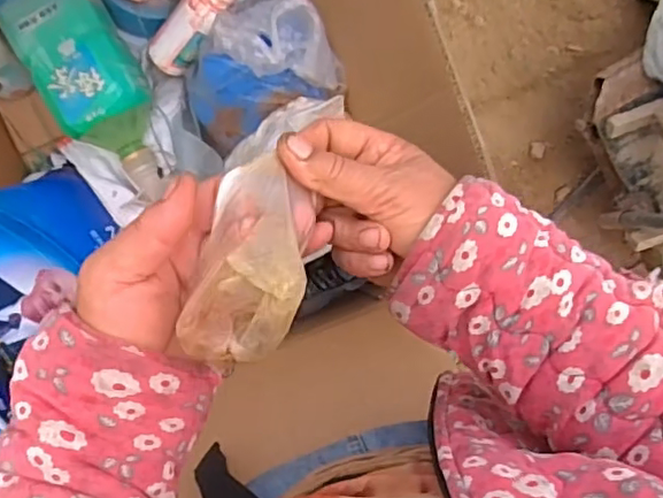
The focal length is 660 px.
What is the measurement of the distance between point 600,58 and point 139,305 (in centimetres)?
123.2

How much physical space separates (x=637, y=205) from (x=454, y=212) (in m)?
0.90

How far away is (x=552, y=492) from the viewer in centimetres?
27.7

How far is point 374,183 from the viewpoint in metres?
0.34

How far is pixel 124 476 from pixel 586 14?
1.30 meters

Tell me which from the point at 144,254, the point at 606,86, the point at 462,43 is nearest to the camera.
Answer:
the point at 144,254

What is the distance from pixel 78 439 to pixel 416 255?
0.19m

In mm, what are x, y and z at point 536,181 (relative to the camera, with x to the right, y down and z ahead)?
(412, -134, 1338)

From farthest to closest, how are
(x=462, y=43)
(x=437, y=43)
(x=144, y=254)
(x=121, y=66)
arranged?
(x=462, y=43) → (x=121, y=66) → (x=437, y=43) → (x=144, y=254)

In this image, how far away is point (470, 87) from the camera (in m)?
1.28

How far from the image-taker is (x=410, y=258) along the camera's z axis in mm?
340

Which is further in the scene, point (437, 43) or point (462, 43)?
point (462, 43)

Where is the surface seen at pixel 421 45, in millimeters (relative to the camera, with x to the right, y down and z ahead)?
(65, -146, 490)

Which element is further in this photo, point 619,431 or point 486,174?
point 486,174

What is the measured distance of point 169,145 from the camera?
0.68m

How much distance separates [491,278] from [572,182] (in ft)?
3.55

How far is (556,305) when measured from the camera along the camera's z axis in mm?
332

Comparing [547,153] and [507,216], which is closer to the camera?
[507,216]

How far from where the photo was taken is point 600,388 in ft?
1.08

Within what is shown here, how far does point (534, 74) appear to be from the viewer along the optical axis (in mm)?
1301

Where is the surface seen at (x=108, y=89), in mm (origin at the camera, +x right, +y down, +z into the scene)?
(-213, -152, 645)

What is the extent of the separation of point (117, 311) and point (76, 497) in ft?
0.29

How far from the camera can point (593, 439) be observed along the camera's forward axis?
13.23 inches
